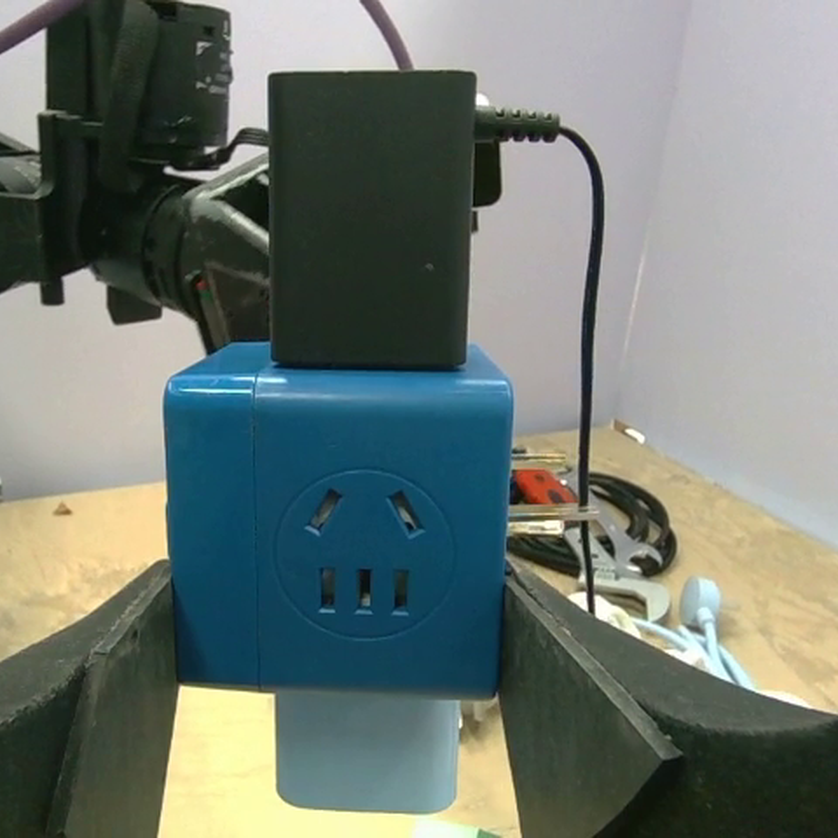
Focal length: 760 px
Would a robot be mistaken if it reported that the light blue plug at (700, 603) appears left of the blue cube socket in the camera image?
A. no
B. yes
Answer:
B
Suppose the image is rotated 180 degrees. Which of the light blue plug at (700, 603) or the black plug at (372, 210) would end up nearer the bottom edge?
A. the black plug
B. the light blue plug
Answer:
A
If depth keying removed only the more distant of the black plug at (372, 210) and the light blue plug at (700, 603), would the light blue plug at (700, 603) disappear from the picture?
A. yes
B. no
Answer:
A
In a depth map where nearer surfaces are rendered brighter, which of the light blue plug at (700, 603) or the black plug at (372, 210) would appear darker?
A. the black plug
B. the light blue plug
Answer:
B
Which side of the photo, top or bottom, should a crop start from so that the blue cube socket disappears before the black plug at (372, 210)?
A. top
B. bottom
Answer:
B
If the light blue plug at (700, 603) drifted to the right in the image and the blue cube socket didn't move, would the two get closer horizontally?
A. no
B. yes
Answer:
A
